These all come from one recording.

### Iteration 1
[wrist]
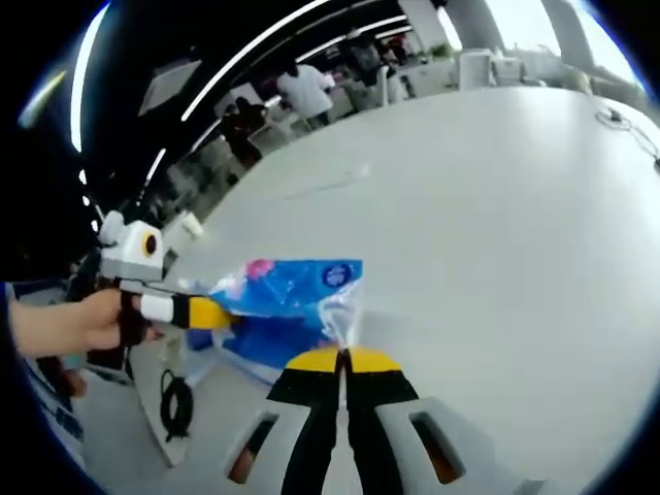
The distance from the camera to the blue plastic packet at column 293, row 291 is 17.3 centimetres.
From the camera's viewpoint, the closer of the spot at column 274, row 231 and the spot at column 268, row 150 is the spot at column 274, row 231.
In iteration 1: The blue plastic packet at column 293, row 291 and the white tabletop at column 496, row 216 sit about 22.0 centimetres from each other.
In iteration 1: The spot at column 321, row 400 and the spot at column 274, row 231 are 35.9 centimetres apart.

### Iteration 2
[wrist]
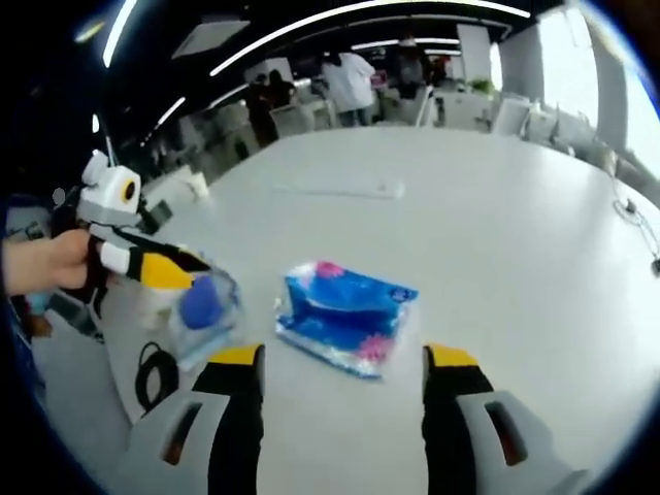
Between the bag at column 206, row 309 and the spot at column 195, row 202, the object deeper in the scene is the spot at column 195, row 202.
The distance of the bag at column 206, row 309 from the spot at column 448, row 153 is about 65.1 centimetres.
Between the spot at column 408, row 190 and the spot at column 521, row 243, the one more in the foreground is the spot at column 521, row 243.

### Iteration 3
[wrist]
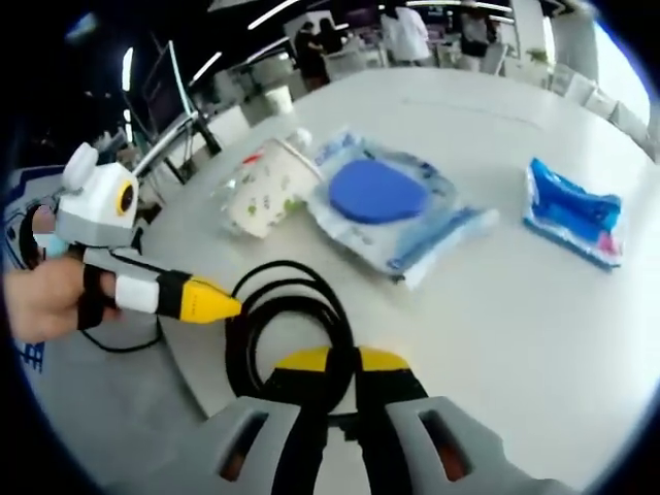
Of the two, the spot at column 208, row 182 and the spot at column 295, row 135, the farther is the spot at column 208, row 182.
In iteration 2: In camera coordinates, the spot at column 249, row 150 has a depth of 388.8 centimetres.

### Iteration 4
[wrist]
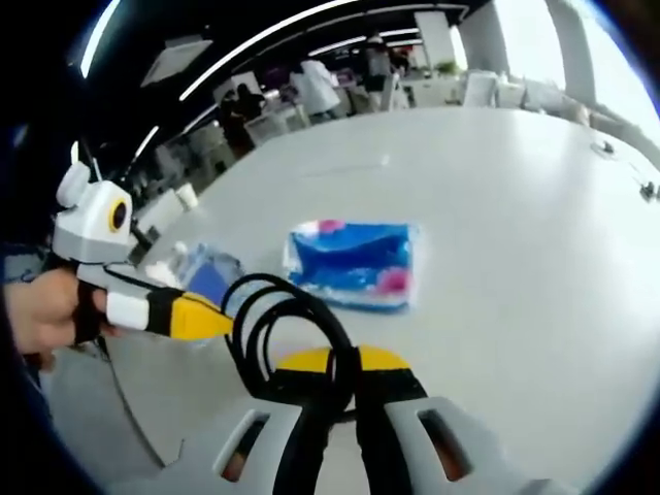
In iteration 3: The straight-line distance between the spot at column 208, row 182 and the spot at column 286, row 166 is 34.1 centimetres.
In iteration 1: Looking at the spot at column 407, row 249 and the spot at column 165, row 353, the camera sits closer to the spot at column 407, row 249.
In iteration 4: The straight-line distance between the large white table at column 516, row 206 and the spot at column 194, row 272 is 49.6 centimetres.
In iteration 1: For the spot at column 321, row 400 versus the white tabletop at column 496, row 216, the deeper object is the white tabletop at column 496, row 216.
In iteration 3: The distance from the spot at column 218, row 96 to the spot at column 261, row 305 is 522.6 centimetres.
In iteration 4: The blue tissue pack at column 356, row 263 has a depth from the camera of 21.4 centimetres.
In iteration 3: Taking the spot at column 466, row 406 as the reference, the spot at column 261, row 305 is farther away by 7.5 centimetres.
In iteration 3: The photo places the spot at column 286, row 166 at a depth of 16.5 centimetres.
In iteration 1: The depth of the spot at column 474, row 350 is 12.7 centimetres.
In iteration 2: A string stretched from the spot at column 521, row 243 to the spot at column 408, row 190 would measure 23.1 centimetres.
